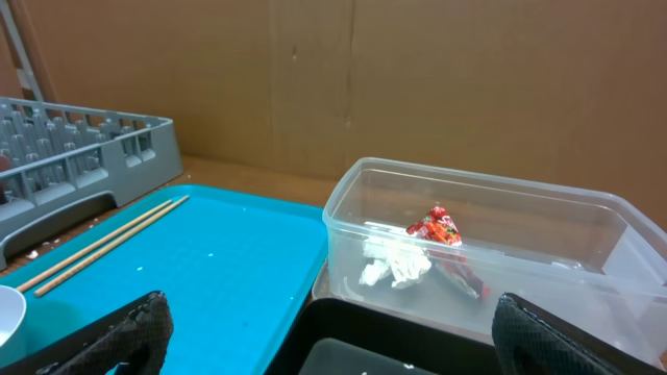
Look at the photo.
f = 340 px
Q: how far r the fingers from the teal tray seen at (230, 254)
A: 35.0 cm
Q: What's the approach-axis offset to the wooden chopstick seen at (112, 245) from the fingertips?
A: 27.4 cm
Q: Would the gripper still be short of the red wrapper seen at (436, 229) after advancing 14 cm in the direction it points? Write 1 for yes and 0 for no.
A: 1
